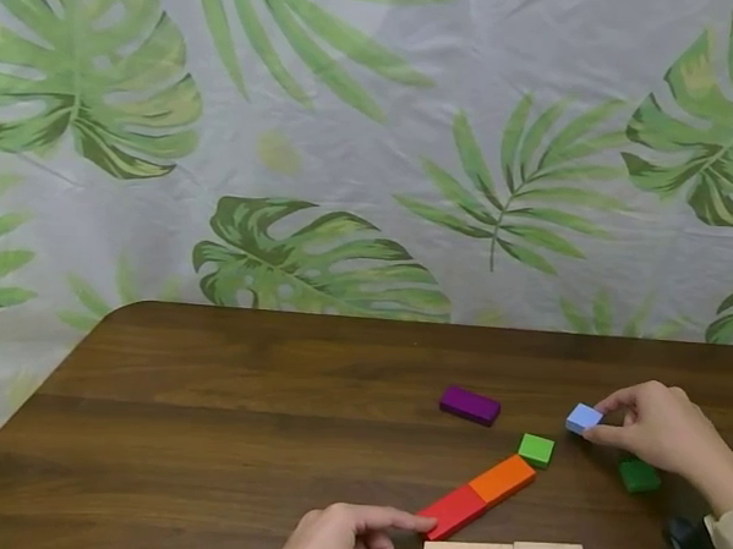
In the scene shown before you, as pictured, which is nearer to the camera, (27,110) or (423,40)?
(423,40)

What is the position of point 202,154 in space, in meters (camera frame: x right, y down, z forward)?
(-0.161, -0.135, 0.648)

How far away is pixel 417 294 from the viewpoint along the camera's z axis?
0.718 meters

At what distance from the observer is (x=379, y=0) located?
48.2cm

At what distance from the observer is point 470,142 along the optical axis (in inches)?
21.40

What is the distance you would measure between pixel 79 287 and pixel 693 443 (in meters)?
0.667

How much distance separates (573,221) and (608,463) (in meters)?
0.276

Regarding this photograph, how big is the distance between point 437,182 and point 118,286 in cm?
42.4

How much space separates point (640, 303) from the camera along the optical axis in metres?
0.656

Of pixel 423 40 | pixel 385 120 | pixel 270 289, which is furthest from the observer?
pixel 270 289

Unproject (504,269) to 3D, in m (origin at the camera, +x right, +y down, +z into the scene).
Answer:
(0.155, -0.007, 0.655)

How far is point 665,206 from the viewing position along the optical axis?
0.552 meters

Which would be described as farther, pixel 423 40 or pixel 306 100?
pixel 306 100

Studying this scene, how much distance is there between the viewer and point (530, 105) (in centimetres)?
50.6

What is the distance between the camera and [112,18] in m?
0.557

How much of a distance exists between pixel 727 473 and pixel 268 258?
0.528 m

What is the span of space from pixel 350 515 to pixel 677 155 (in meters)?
0.451

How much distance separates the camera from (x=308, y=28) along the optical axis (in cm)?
51.6

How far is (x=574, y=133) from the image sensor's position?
517 mm

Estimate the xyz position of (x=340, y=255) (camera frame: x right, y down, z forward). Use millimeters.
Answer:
(-27, -24, 692)

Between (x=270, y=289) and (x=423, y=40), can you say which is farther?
(x=270, y=289)

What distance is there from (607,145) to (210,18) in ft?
1.203

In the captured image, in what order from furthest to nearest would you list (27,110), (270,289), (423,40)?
(270,289) → (27,110) → (423,40)
